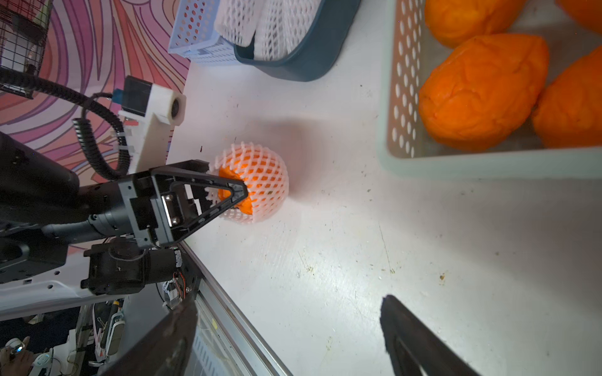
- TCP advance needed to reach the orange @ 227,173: 13.3 centimetres.
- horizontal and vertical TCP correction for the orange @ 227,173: Left: 6.5 centimetres and up: 0.5 centimetres.
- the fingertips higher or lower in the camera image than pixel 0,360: Higher.
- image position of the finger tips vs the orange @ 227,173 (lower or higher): Lower.
